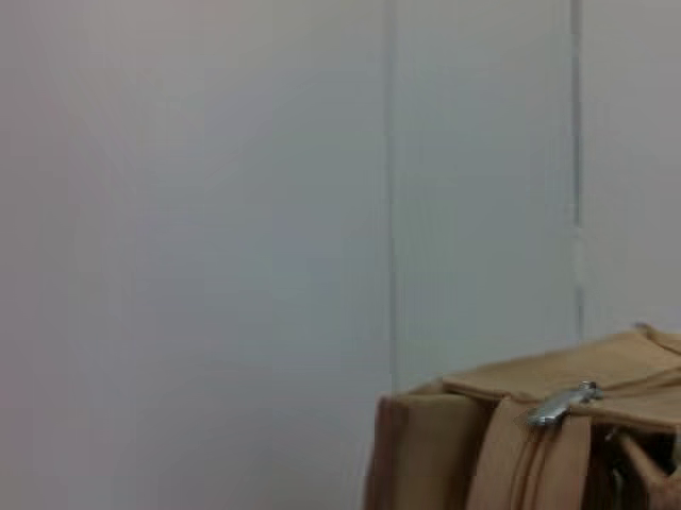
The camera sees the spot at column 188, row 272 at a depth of 0.465m.
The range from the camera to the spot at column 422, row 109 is 0.679m.
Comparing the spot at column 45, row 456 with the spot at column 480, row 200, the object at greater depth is the spot at column 480, row 200.
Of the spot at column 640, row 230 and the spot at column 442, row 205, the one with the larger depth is the spot at column 640, row 230.
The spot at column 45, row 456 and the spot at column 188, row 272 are 0.148m apart.
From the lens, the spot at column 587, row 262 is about 0.858m away.
